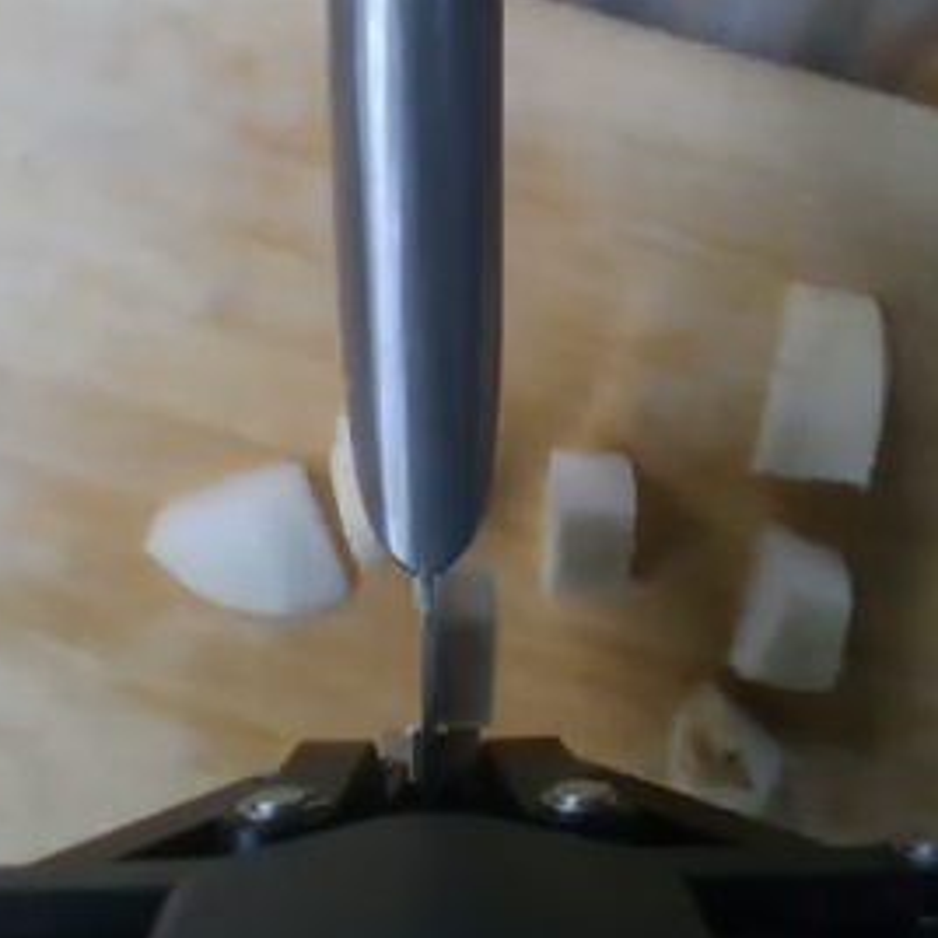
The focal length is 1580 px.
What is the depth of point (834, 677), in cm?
29.4
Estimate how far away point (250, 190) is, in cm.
30.7
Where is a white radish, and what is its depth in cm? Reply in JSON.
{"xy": [834, 372], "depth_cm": 27.5}
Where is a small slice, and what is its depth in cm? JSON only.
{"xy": [243, 533], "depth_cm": 32.0}
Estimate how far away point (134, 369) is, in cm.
31.9
